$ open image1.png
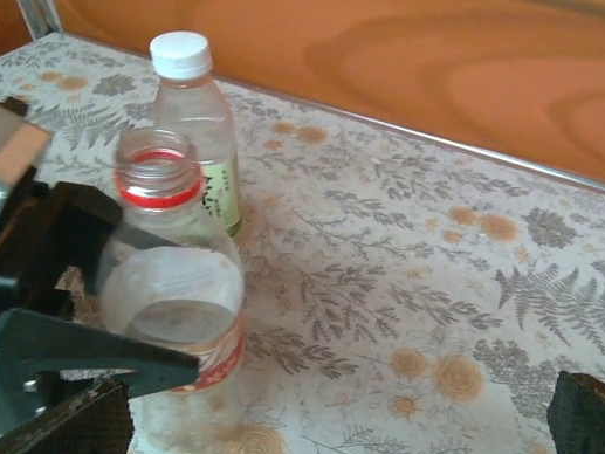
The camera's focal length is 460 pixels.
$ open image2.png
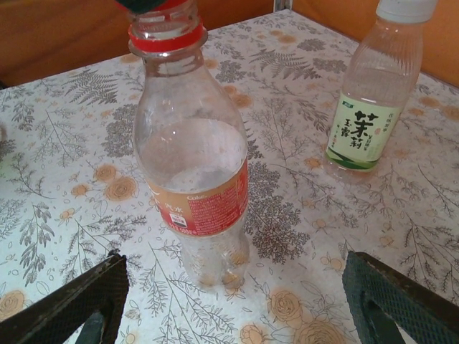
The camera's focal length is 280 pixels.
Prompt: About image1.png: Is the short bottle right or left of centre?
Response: left

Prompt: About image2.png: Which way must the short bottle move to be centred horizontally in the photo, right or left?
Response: left

